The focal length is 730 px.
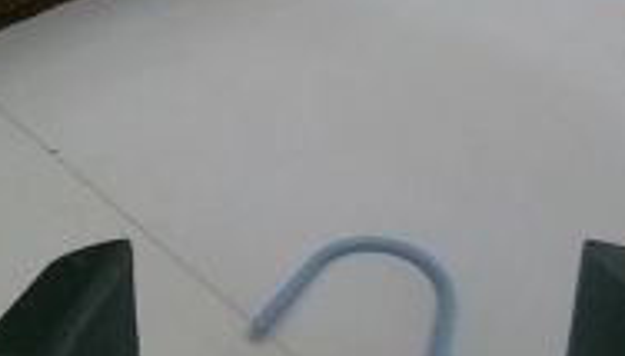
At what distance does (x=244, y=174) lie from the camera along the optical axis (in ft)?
0.884

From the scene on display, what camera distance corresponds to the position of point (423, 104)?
30.2 cm

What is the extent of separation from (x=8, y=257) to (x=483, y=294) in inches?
6.17

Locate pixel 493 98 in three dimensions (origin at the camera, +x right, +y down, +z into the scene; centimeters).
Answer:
(7.5, -3.2, 30.6)

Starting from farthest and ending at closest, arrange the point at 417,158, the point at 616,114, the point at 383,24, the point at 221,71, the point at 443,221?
the point at 383,24
the point at 221,71
the point at 616,114
the point at 417,158
the point at 443,221

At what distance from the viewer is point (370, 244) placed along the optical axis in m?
0.242

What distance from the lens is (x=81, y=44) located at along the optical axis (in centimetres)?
33.4

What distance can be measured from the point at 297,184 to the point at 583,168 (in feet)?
0.350

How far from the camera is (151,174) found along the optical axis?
0.269 m

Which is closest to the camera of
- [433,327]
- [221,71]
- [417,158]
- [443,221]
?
[433,327]

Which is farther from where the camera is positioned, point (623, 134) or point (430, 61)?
point (430, 61)

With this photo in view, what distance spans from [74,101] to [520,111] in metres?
0.183

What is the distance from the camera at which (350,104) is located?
302mm

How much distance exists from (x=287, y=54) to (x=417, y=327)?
0.509 feet

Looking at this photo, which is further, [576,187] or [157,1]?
[157,1]

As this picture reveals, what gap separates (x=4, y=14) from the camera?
1.111ft

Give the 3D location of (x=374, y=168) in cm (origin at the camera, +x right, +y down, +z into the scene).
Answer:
(2.3, -0.3, 27.3)

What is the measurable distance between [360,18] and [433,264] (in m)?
0.156

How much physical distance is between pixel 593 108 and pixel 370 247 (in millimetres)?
123

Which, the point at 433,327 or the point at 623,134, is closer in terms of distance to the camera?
the point at 433,327

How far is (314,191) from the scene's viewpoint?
0.264 m

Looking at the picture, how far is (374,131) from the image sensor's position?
28.9cm

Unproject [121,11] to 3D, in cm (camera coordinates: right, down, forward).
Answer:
(-9.2, -7.9, 35.5)
